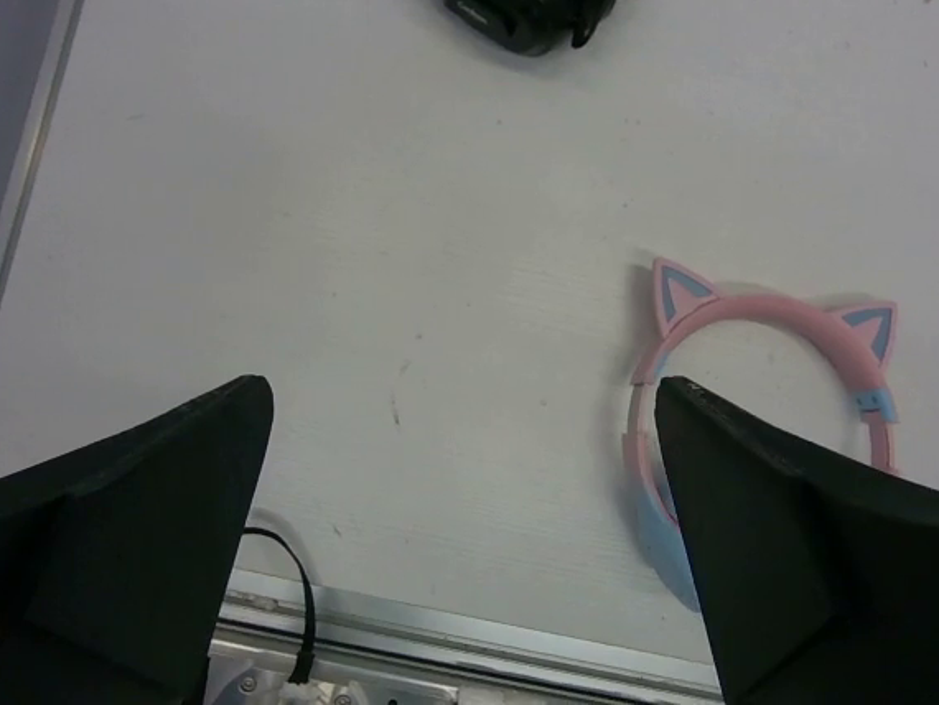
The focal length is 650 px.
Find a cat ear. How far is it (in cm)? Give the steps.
Pixel: (682, 292)
Edge pixels: (654, 267), (689, 313)
Apparent span = √((689 - 654)² + (313 - 267)²) = 58 px
Actual span ≈ 3.8 cm
Distance from the camera = focal length × actual span / apparent span = 650 × 3.8 / 58 = 42.6 cm
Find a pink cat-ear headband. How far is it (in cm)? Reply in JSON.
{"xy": [854, 335], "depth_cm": 42.1}
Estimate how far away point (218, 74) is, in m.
0.424
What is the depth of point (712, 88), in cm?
44.4
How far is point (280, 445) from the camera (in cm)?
41.6
